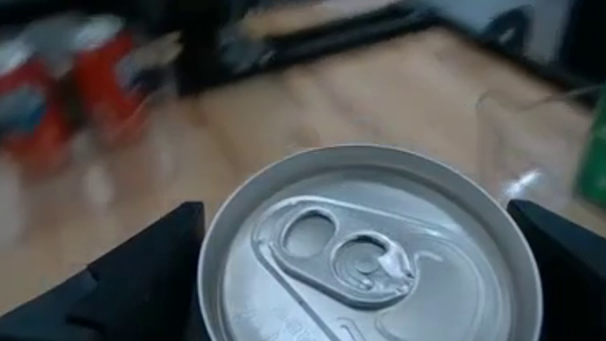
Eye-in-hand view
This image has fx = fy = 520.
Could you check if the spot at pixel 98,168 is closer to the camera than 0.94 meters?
yes
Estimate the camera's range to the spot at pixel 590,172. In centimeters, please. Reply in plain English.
The camera is separated from the spot at pixel 590,172 by 45.5 centimeters.
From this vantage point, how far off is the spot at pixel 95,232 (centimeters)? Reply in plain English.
In this image, the depth of the spot at pixel 95,232 is roughly 47.7 centimeters.
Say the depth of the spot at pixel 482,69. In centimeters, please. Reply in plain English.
Seen from the camera, the spot at pixel 482,69 lies at a depth of 68.0 centimeters.
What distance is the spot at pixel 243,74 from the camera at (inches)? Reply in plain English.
The distance from the camera to the spot at pixel 243,74 is 26.7 inches.
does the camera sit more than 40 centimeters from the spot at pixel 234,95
yes
